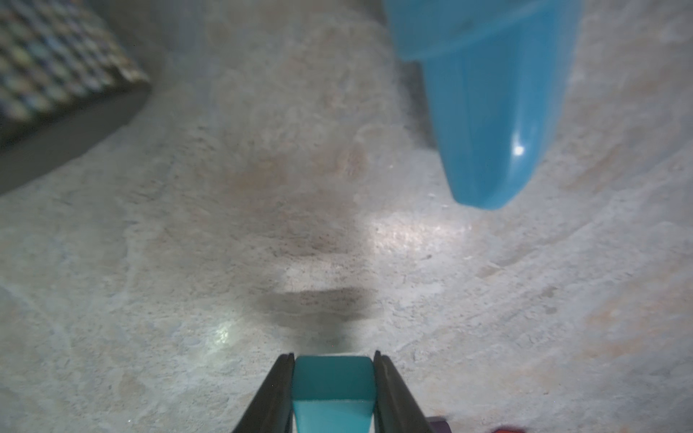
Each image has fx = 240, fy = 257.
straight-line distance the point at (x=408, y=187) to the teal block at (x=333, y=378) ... 6.3 cm
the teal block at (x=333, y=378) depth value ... 8.0 cm
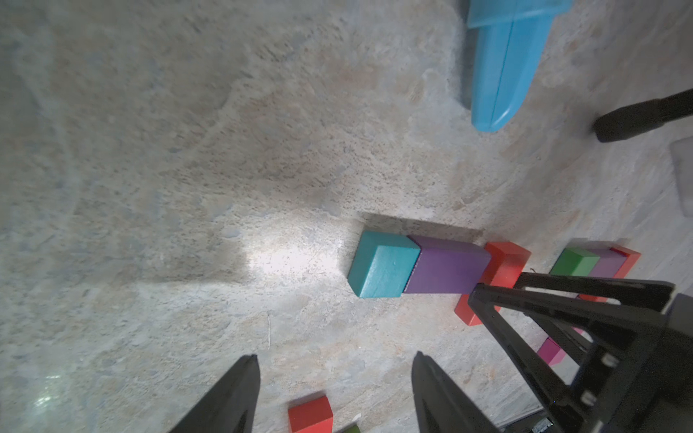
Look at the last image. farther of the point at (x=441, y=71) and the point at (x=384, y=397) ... The point at (x=384, y=397)
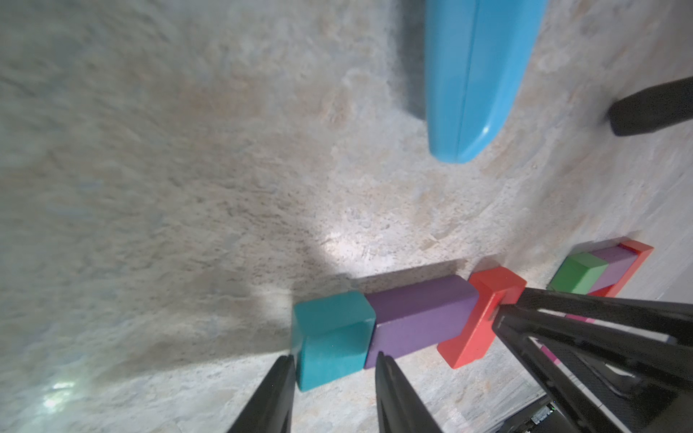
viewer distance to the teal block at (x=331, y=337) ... 8.6 cm
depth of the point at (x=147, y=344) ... 7.4 cm
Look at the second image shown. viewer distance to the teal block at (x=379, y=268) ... 11.8 cm
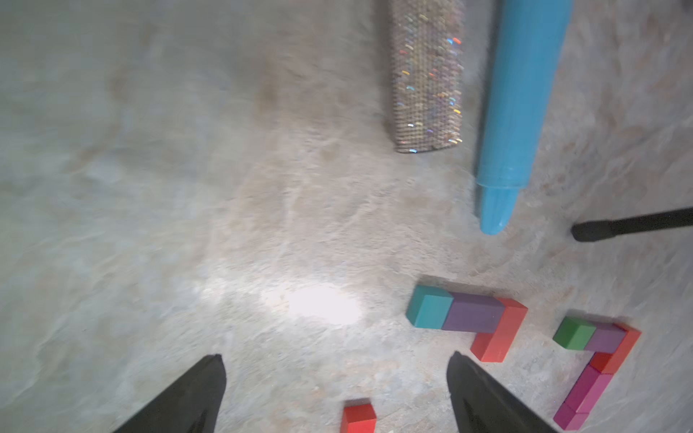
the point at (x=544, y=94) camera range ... 14.4 cm
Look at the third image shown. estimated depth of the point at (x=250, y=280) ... 7.8 cm
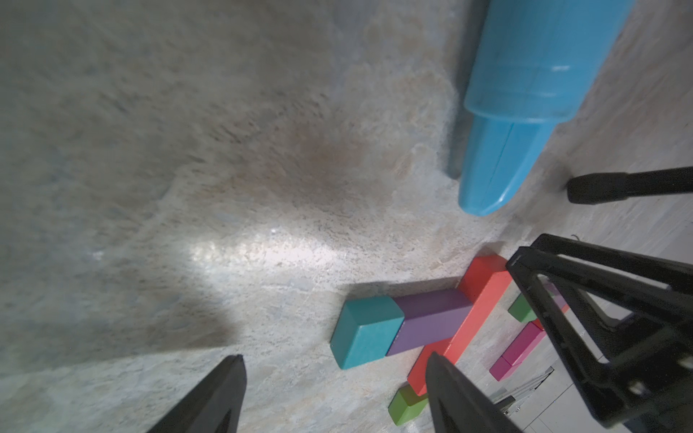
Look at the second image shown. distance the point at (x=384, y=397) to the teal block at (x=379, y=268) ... 15.0 cm
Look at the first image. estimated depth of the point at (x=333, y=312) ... 10.0 cm
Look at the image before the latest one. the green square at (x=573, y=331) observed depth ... 25.6 cm
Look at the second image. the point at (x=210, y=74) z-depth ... 7.7 cm
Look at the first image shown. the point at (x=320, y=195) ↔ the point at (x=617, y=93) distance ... 8.3 cm
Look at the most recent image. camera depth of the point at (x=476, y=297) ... 15.2 cm
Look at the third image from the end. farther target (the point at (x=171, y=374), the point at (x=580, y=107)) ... The point at (x=580, y=107)
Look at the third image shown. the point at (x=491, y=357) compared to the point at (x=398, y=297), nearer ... The point at (x=398, y=297)
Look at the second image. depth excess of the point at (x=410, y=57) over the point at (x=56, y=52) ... 3.3 cm
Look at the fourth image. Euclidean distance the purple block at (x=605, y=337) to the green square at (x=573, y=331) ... 5.5 cm
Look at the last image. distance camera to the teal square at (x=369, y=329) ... 11.2 cm
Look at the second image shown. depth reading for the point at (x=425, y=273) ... 13.4 cm
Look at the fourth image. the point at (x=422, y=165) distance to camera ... 17.4 cm
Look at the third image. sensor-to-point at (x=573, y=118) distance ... 10.7 cm
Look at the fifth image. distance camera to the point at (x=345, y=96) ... 7.1 cm
